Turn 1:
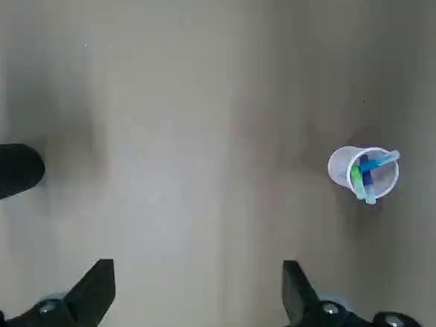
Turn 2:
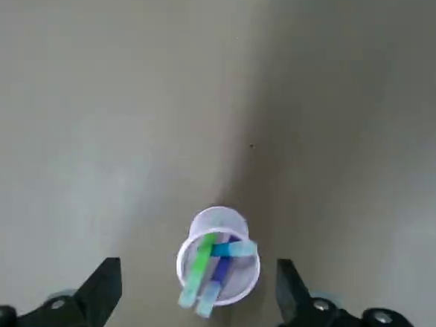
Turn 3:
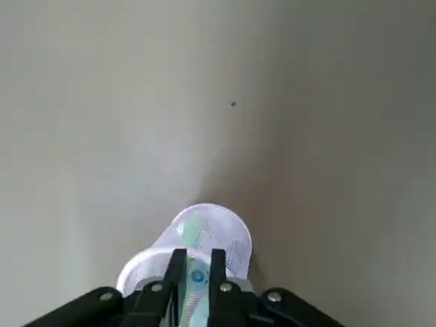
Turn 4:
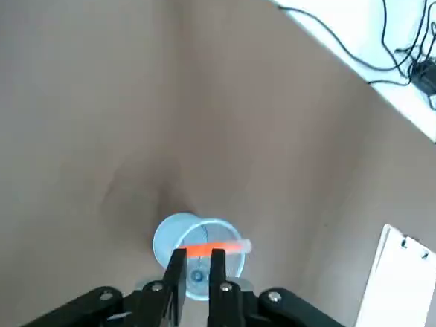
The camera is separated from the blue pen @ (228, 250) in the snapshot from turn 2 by 0.315 meters.
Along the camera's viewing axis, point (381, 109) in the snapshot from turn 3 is 0.232 meters out.
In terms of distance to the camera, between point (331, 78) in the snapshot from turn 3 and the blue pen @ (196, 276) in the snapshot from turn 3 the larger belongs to point (331, 78) in the snapshot from turn 3.
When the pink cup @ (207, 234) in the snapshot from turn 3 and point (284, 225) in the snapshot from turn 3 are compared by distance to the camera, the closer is the pink cup @ (207, 234) in the snapshot from turn 3.
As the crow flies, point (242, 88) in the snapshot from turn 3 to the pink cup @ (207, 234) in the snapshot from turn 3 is 0.125 meters.
